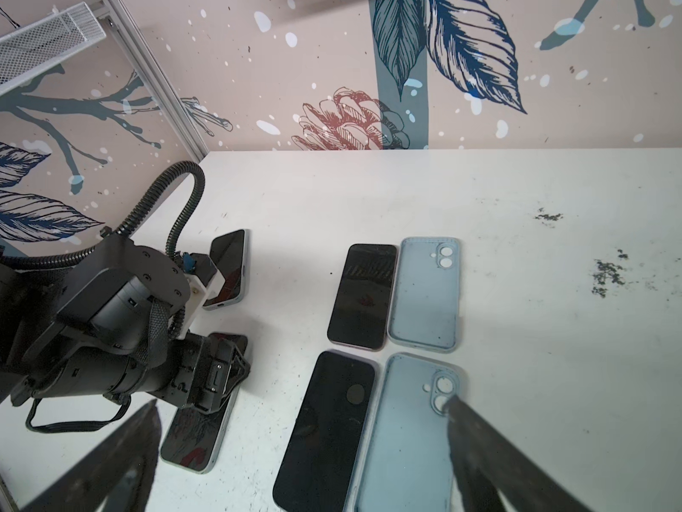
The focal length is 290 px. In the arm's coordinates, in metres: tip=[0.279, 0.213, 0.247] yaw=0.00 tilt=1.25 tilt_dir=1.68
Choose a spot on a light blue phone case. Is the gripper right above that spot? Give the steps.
Light blue phone case: pixel (426, 285)
Where the gripper would land: (388, 502)
Error right in the image ≈ 0.088 m
Error up in the image ≈ 0.200 m
Image right, in the arm's axes = (cos(yaw), sin(yaw)) = (cos(0.00), sin(0.00)) = (1.000, 0.000)
Image up, in the arm's axes = (-sin(yaw), cos(yaw)) = (0.000, 1.000)
Move = error right × image right + error up × image up = 0.088 × (1.000, 0.000) + 0.200 × (0.000, 1.000) = (0.088, 0.200) m
New position = tip + move = (0.279, 0.213) + (0.088, 0.200) = (0.367, 0.413) m
Length of the move = √(0.088² + 0.200²) = 0.219 m
Lined up (within 0.02 m)? 0.219 ≥ 0.02, so no
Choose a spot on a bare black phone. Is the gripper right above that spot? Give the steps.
Bare black phone: pixel (316, 470)
Where the gripper would land: (388, 502)
Error right in the image ≈ -0.064 m
Error up in the image ≈ 0.024 m
Image right, in the arm's axes = (cos(yaw), sin(yaw)) = (cos(0.00), sin(0.00)) = (1.000, 0.000)
Image up, in the arm's axes = (-sin(yaw), cos(yaw)) = (0.000, 1.000)
Move = error right × image right + error up × image up = -0.064 × (1.000, 0.000) + 0.024 × (0.000, 1.000) = (-0.064, 0.024) m
New position = tip + move = (0.279, 0.213) + (-0.064, 0.024) = (0.215, 0.237) m
Length of the move = √((-0.064)² + 0.024²) = 0.068 m
Lined up (within 0.02 m)? 0.068 ≥ 0.02, so no
